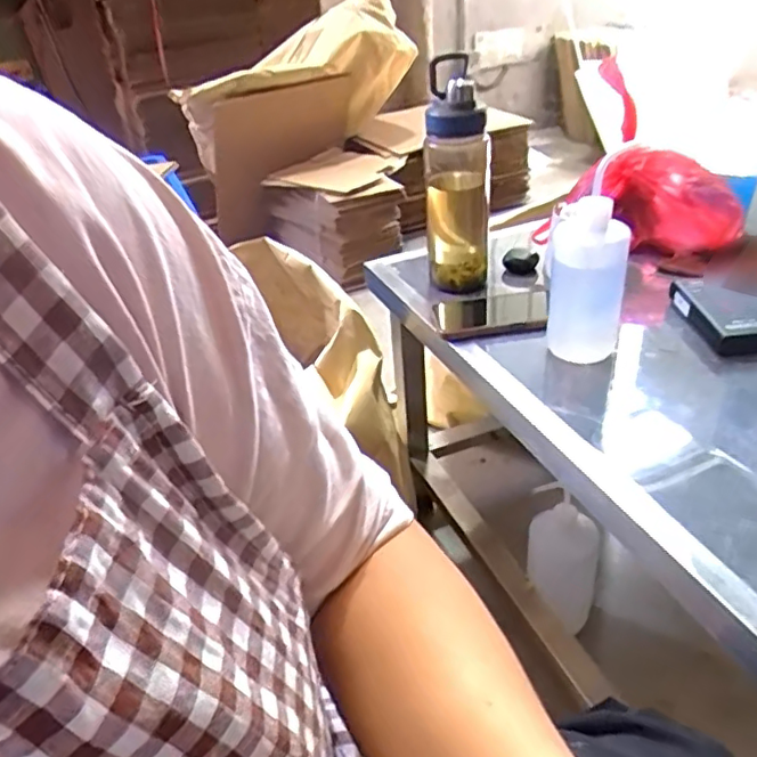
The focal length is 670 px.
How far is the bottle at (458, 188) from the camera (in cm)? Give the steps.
Edge pixels: (458, 52), (456, 294)
Actual size ≈ 30.2 cm
Size in the image = sqrt((458 - 456)^2 + (294 - 52)^2) = 242 px
Depth = focal length * actual size / size in the image = 670 * 30.2 / 242 = 83.6 cm
